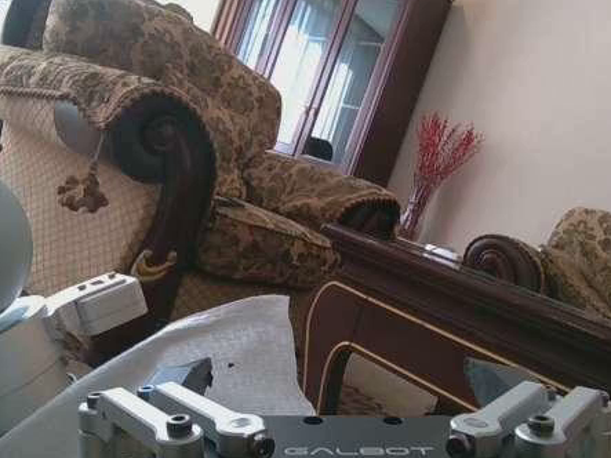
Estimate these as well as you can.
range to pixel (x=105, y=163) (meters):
1.12
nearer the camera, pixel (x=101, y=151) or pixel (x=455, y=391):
pixel (x=455, y=391)
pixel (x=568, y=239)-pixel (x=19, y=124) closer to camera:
pixel (x=19, y=124)
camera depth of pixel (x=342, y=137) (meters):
3.34
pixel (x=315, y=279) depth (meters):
1.64
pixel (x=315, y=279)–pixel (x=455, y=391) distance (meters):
0.81
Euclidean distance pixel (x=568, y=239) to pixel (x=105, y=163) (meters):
2.12
